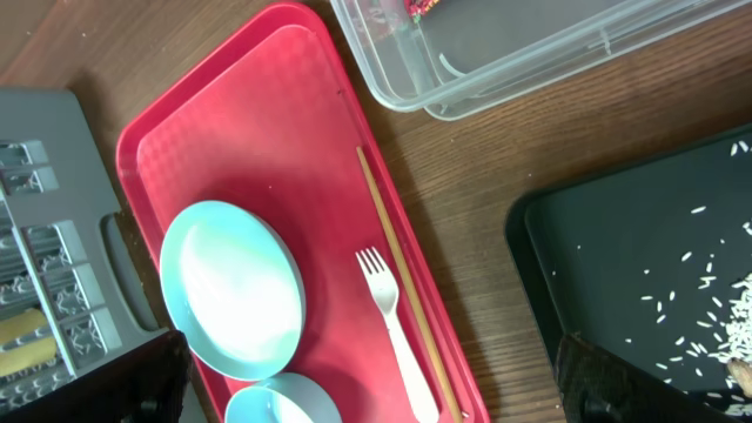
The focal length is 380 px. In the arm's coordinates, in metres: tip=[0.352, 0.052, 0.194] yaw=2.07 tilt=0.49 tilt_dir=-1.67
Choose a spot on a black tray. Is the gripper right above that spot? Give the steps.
Black tray: pixel (606, 227)
Where the gripper would land: (485, 218)
Gap right in the image ≈ 0.077 m
Gap up in the image ≈ 0.000 m
Image right, in the arm's axes = (cos(yaw), sin(yaw)) = (cos(2.07), sin(2.07)) = (-0.479, 0.878)
Image up, in the arm's axes = (-sin(yaw), cos(yaw)) = (-0.878, -0.479)
Move = gap right × image right + gap up × image up = 0.077 × (-0.479, 0.878) + 0.000 × (-0.878, -0.479) = (-0.037, 0.068) m
Target = tip + move = (0.352, 0.052) + (-0.037, 0.068) = (0.315, 0.120) m
Distance to move = √((-0.037)² + 0.068²) = 0.077 m
Lined up (within 0.02 m)? 0.077 ≥ 0.02, so no
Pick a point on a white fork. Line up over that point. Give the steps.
White fork: pixel (382, 282)
Where the gripper would land: (485, 218)
Gap right in the image ≈ -0.078 m
Gap up in the image ≈ -0.060 m
Image right, in the arm's axes = (cos(yaw), sin(yaw)) = (cos(2.07), sin(2.07)) = (-0.479, 0.878)
Image up, in the arm's axes = (-sin(yaw), cos(yaw)) = (-0.878, -0.479)
Move = gap right × image right + gap up × image up = -0.078 × (-0.479, 0.878) + (-0.060) × (-0.878, -0.479) = (0.090, -0.040) m
Target = tip + move = (0.352, 0.052) + (0.090, -0.040) = (0.442, 0.012) m
Distance to move = √(0.090² + (-0.040)²) = 0.098 m
Lined up already (within 0.02 m)? 0.098 ≥ 0.02, so no
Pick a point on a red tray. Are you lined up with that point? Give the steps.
Red tray: pixel (247, 139)
Where the gripper would land: (485, 218)
Gap right in the image ≈ -0.219 m
Gap up in the image ≈ 0.057 m
Image right, in the arm's axes = (cos(yaw), sin(yaw)) = (cos(2.07), sin(2.07)) = (-0.479, 0.878)
Image up, in the arm's axes = (-sin(yaw), cos(yaw)) = (-0.878, -0.479)
Move = gap right × image right + gap up × image up = -0.219 × (-0.479, 0.878) + 0.057 × (-0.878, -0.479) = (0.055, -0.220) m
Target = tip + move = (0.352, 0.052) + (0.055, -0.220) = (0.407, -0.168) m
Distance to move = √(0.055² + (-0.220)²) = 0.227 m
Lined up (within 0.02 m)? 0.227 ≥ 0.02, so no
